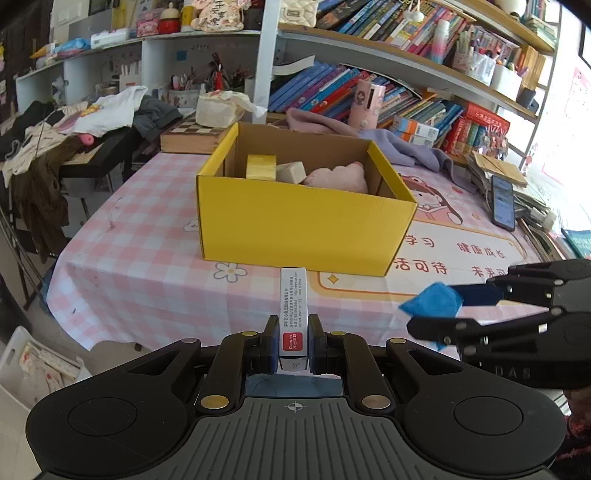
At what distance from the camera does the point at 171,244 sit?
1.137 ft

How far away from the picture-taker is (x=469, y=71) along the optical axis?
55.6 centimetres

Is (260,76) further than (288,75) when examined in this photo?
No

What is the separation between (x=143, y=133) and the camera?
618 millimetres

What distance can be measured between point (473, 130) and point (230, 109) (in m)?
0.857

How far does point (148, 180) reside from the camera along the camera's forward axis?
1.531 feet

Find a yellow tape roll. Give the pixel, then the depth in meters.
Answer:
(261, 166), 0.379 meters

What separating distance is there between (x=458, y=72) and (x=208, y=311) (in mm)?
888

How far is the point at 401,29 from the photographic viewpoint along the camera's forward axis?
1.876ft

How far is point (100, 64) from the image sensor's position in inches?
29.46

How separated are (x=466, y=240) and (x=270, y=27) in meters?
0.701

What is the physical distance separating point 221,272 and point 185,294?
52 millimetres

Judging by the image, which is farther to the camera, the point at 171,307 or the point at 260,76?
the point at 260,76

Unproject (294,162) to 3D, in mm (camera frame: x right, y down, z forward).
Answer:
(-4, -149, 427)

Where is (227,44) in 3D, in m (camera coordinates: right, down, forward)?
(-0.256, -0.776, 0.776)

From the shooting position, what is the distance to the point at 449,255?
0.425 metres

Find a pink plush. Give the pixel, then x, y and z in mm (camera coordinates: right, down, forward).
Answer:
(338, 177), at (65, -122, 420)

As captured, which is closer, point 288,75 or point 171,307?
point 171,307

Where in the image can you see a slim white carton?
(293,314)

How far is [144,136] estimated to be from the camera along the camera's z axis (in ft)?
2.051
